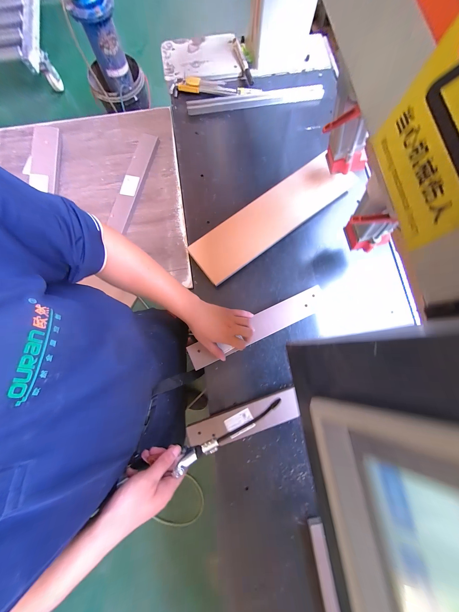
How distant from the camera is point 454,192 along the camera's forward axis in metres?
0.170

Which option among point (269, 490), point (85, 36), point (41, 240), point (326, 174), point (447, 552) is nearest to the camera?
point (447, 552)

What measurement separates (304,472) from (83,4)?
1995 millimetres

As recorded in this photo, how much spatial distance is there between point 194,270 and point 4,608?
50.0 centimetres

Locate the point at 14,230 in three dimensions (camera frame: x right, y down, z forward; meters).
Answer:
(-0.211, -0.073, 0.193)

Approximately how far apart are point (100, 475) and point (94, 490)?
0.014 m

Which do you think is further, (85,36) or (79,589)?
(79,589)

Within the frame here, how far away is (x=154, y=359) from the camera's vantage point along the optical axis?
381 millimetres

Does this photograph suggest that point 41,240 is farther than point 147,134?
No

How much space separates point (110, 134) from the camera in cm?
60.6

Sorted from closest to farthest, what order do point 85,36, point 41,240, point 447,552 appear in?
point 447,552
point 41,240
point 85,36

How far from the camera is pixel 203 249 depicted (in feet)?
1.684

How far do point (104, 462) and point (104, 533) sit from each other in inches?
3.53

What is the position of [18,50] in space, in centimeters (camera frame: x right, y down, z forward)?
(-134.1, -162.1, 125.2)

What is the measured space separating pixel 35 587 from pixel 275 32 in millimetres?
1305

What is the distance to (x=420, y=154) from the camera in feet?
0.627

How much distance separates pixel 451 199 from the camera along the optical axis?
17.3cm

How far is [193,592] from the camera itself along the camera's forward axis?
1086mm

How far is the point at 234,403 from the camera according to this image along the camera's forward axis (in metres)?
0.473

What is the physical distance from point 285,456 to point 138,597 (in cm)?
158.9

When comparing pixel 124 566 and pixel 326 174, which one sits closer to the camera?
pixel 326 174

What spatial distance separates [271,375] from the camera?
0.475 m

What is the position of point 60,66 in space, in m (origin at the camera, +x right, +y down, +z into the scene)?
(-1.349, -1.914, 1.576)
